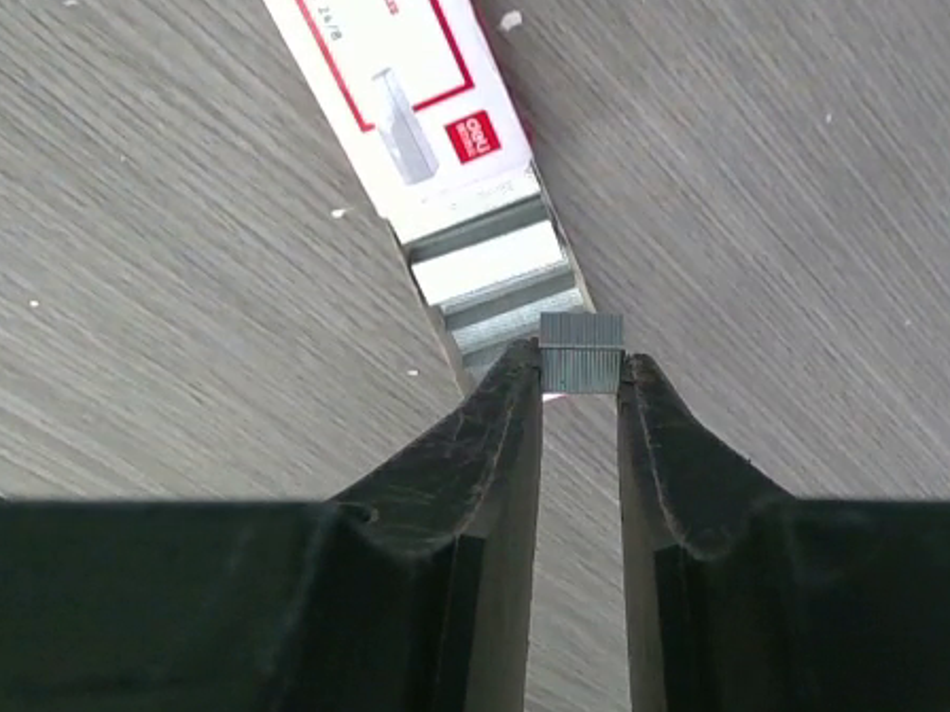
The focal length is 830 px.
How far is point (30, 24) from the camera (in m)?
0.172
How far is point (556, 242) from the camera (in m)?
0.203
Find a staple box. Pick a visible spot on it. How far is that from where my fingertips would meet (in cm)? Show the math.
Where the fingertips would meet: at (579, 362), depth ≈ 14.9 cm
Staple box: at (384, 51), depth ≈ 17.3 cm
Ahead = object depth − fingertip depth = 17.3 − 14.9 = 2.4 cm
Right of the fingertips ≈ -4.1 cm
Down from the fingertips ≈ -6.2 cm
Distance = √(ahead² + right² + down²) = √(2.4² + (-4.1)² + (-6.2)²) = 7.8 cm
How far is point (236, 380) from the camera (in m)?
0.218
